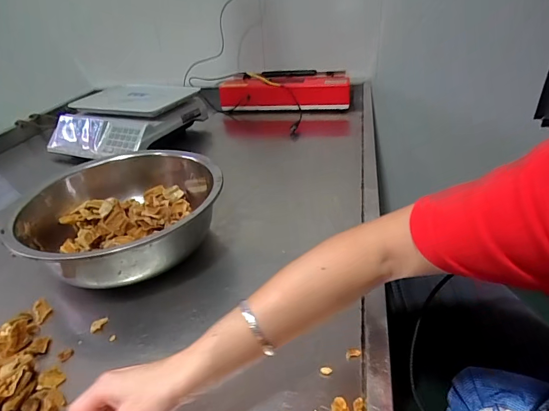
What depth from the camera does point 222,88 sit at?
44.38 inches

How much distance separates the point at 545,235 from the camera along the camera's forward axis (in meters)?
0.255

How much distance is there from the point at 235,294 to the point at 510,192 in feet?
1.293

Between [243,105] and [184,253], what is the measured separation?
0.654m

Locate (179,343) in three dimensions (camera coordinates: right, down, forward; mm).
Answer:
(-124, 180, 481)

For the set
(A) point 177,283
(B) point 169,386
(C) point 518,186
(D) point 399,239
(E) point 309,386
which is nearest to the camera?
(C) point 518,186

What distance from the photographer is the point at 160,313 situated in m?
0.529

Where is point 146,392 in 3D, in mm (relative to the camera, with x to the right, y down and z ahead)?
(-109, 158, 313)

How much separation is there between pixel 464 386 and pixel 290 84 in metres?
0.861

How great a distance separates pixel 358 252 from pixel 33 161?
1.128 metres

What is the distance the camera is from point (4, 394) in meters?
0.407

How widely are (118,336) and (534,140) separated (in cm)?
135.3

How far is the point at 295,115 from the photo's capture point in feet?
3.671

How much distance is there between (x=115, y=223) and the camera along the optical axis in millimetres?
628

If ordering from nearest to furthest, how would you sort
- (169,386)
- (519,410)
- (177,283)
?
(169,386)
(519,410)
(177,283)

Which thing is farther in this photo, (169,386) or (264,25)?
(264,25)

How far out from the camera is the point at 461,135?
120.3cm

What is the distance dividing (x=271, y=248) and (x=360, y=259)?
0.296 meters

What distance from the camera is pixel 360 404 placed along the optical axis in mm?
390

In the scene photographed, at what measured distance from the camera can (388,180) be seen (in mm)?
1207

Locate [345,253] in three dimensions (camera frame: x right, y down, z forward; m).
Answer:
(0.071, 0.048, 0.367)

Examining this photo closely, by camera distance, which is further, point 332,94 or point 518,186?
point 332,94

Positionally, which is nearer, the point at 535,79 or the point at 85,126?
the point at 85,126
